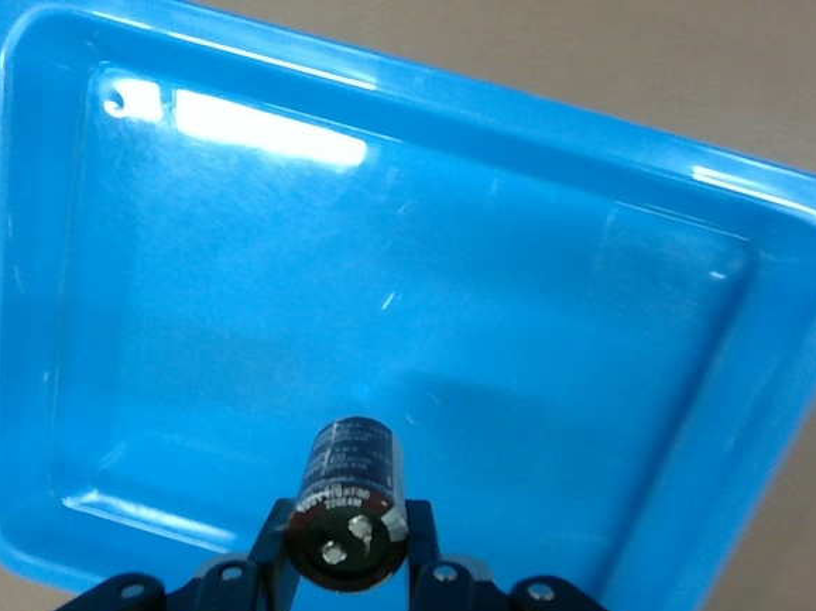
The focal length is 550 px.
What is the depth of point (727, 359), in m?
0.230
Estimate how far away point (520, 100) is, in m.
0.186
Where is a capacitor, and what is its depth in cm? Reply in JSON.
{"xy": [349, 494], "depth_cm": 13.3}
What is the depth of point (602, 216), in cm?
22.1
